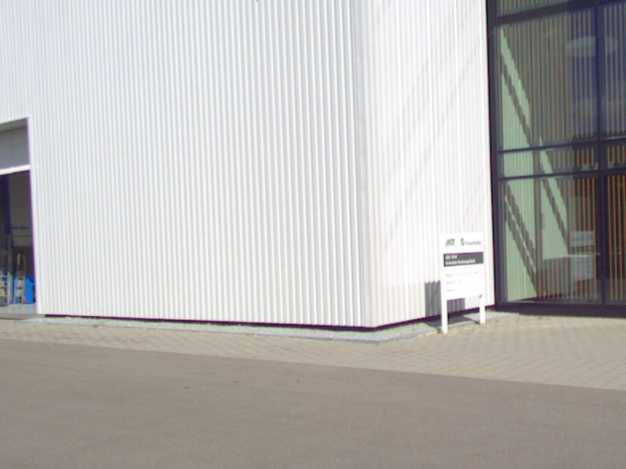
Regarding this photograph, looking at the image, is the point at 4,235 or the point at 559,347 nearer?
the point at 559,347

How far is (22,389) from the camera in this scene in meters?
9.21

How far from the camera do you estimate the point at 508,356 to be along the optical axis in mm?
9092

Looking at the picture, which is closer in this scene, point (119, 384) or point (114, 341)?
point (119, 384)

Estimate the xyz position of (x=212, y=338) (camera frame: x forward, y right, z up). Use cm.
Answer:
(1266, -158, -164)

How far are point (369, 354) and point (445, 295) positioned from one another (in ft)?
6.75

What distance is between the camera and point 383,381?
7923 mm

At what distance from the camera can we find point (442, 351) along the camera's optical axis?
386 inches

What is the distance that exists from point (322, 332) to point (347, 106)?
11.3 ft

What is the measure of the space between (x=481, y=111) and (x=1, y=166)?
1225 cm

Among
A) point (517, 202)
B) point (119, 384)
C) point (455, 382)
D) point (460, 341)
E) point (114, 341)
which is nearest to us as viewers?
point (455, 382)

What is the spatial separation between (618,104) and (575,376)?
670 centimetres

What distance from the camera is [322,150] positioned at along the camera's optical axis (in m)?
12.1

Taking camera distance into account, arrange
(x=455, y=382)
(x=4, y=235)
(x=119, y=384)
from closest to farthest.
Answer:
1. (x=455, y=382)
2. (x=119, y=384)
3. (x=4, y=235)

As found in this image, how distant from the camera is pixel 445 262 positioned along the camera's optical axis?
11.5m

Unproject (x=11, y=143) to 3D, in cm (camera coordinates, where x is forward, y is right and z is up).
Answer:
(1964, -716, 211)

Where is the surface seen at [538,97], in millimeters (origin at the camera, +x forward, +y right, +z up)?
(16114, 4861, 2878)

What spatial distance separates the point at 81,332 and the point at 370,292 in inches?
238

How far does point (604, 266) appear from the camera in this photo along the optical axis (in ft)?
41.9

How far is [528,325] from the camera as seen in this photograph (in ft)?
40.1

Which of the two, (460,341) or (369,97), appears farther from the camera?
(369,97)

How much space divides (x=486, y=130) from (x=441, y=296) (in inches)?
136

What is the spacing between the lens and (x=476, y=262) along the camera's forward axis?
1223 cm
